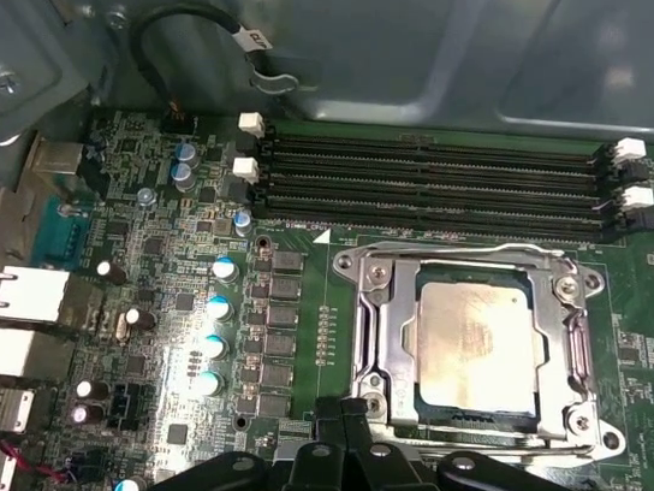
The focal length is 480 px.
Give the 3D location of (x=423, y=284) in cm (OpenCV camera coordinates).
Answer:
(3.5, 1.4, 17.7)

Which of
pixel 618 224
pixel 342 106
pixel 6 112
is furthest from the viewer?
pixel 342 106

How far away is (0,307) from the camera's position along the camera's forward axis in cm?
14.6

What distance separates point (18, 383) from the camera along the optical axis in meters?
0.151

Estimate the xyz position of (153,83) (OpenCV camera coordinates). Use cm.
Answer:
(-6.4, -6.0, 17.2)

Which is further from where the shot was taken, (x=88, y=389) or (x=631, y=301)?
(x=631, y=301)

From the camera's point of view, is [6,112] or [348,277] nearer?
[6,112]

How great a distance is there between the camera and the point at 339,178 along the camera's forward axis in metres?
0.194

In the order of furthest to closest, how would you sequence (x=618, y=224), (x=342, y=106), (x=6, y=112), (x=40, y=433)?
(x=342, y=106), (x=618, y=224), (x=40, y=433), (x=6, y=112)

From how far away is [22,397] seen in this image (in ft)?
0.495

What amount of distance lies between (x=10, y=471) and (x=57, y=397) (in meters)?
0.026

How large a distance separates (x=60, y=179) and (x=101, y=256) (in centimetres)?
3.2

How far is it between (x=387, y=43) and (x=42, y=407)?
0.172 m

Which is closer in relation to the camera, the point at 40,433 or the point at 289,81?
the point at 40,433

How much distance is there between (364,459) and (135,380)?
0.094m

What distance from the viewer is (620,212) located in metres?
0.181

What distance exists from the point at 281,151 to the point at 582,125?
0.410ft

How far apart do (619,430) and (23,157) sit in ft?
0.748

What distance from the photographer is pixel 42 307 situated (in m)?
0.147

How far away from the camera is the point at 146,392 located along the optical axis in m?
0.167

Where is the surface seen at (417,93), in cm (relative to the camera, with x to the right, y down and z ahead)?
(3.6, -6.1, 19.1)

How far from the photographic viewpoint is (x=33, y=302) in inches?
5.79

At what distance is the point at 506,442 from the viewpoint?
0.162 meters
